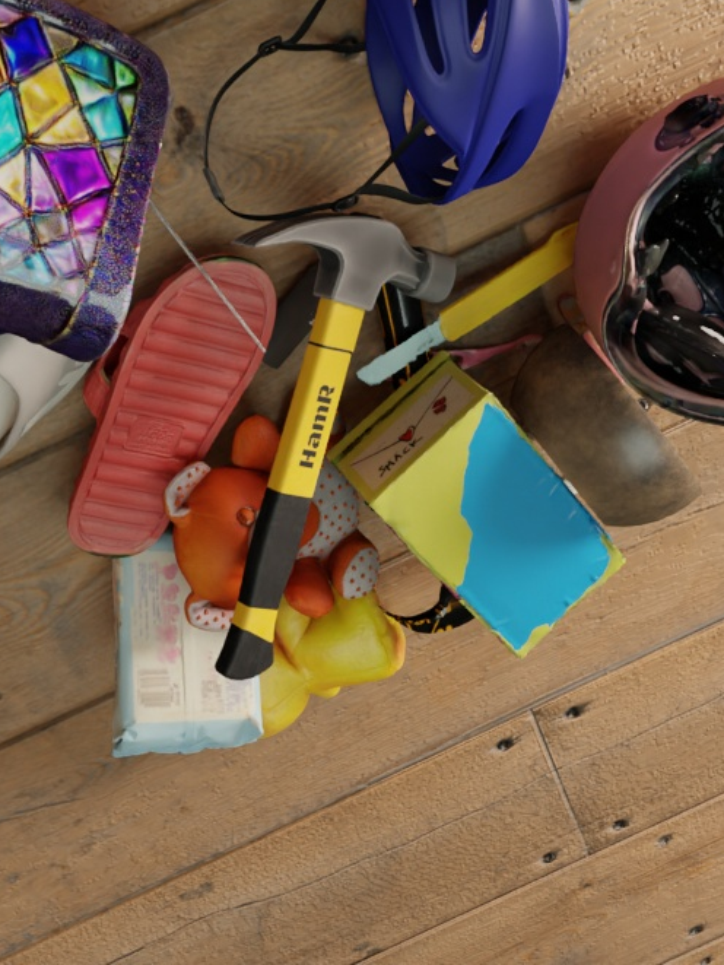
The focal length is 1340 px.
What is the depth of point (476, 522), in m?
0.959
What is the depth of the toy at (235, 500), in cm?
98.1
